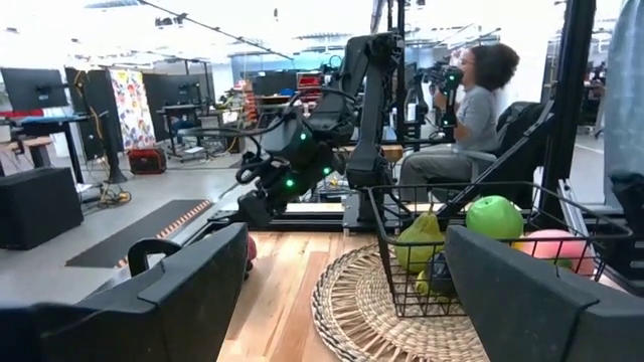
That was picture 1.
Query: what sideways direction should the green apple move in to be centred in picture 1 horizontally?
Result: left
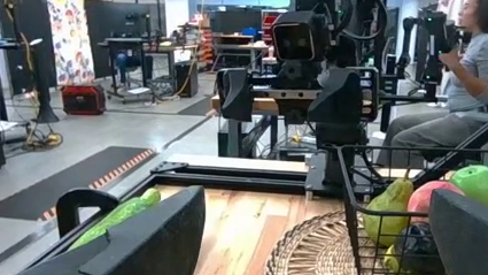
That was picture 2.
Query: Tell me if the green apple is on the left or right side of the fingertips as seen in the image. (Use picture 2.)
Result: right
